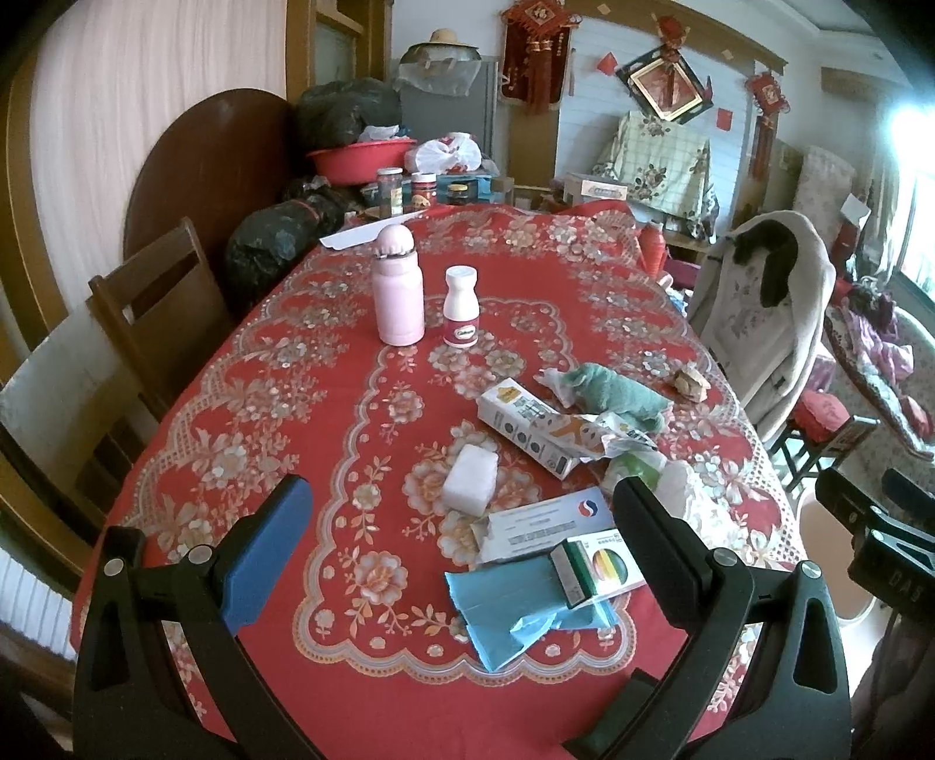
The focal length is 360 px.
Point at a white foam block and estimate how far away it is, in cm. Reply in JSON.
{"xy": [470, 479], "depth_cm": 31.0}
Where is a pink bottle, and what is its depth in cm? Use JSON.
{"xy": [399, 292], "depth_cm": 45.2}
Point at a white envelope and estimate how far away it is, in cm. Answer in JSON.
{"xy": [543, 523], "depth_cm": 28.6}
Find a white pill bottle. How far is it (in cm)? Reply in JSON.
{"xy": [461, 315], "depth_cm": 47.5}
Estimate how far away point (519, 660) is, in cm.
21.1
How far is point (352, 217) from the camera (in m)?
1.040
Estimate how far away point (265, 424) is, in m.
0.388
